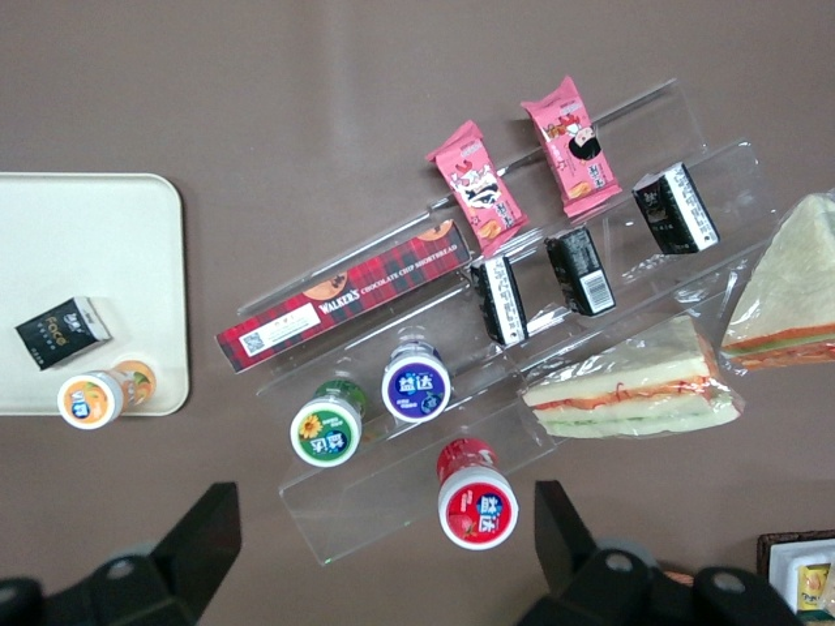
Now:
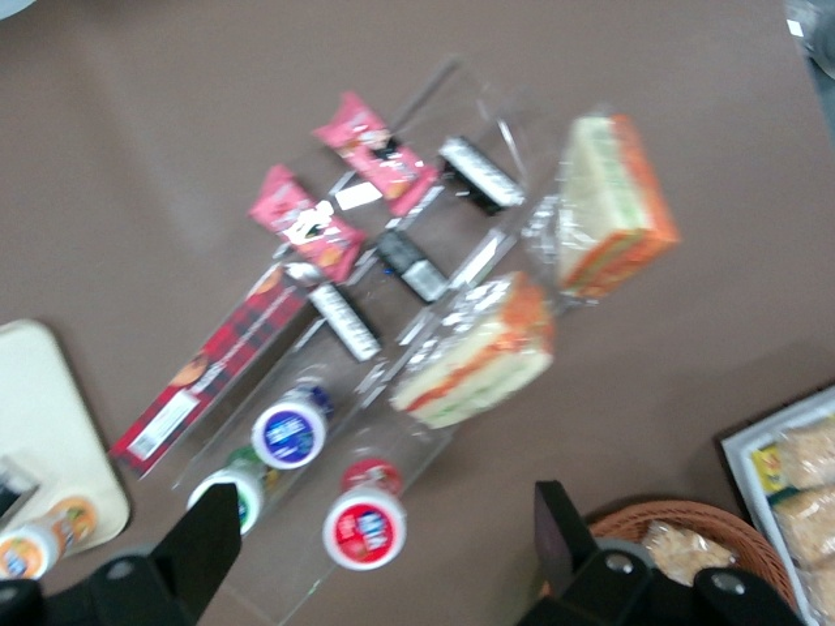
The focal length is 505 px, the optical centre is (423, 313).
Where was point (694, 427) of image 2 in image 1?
[746, 519]
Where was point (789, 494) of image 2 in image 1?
[821, 620]
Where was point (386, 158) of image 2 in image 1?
[582, 156]
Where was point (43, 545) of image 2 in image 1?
[111, 398]
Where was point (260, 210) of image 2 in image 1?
[443, 158]
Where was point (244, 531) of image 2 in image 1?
[335, 464]
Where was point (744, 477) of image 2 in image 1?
[782, 587]
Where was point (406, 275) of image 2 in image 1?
[582, 279]
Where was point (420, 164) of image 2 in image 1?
[610, 175]
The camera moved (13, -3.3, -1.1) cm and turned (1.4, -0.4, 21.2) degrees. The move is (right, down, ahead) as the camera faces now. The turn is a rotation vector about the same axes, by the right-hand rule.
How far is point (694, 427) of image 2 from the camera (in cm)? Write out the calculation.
Same point in image 1: (746, 519)
Lens distortion: small
Without the rotation = (746, 519) rotated by (-1.4, 0.4, -21.2) degrees = (809, 401)
Parallax in x = 809 - 694 = 115 px
Pixels from centre = 809 - 423 = 386 px
Depth = (focal length * move right - pixels from centre * move ahead) / parallax = (505 * 13 - 386 * (-1.1)) / 115 = (6565 - (-424.6)) / 115 = 6989.6 / 115 = 60.8 cm
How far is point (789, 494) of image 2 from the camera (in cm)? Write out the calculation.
Same point in image 1: (821, 620)
Lens distortion: small
Without the rotation = (821, 620) rotated by (-1.4, 0.4, -21.2) degrees = (919, 469)
Parallax in x = 919 - 789 = 130 px
Pixels from centre = 919 - 423 = 496 px
Depth = (focal length * move right - pixels from centre * move ahead) / parallax = (505 * 13 - 496 * (-1.1)) / 130 = (6565 - (-545.6)) / 130 = 7110.6 / 130 = 54.7 cm
